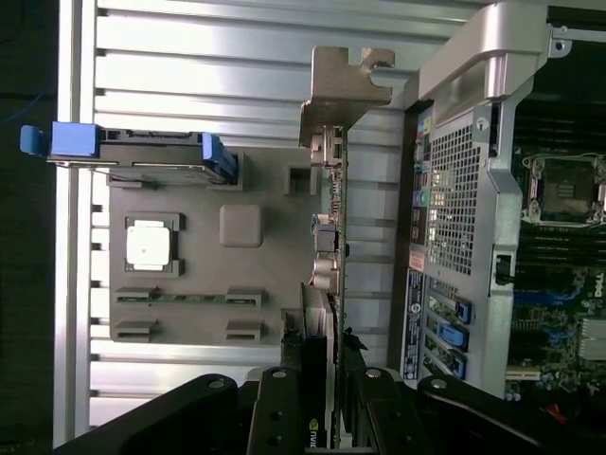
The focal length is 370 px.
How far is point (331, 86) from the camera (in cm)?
11.1
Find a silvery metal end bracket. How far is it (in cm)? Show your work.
Pixel: (344, 92)
Endpoints: (311, 96), (389, 101)
Apparent size = sqrt((389 - 311)^2 + (101 - 96)^2) = 78 px
Physical size ≈ 2.3 cm
Distance = focal length * physical size / apparent size = 370 * 2.3 / 78 = 10.9 cm
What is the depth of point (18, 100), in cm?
117.8
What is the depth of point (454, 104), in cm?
30.5
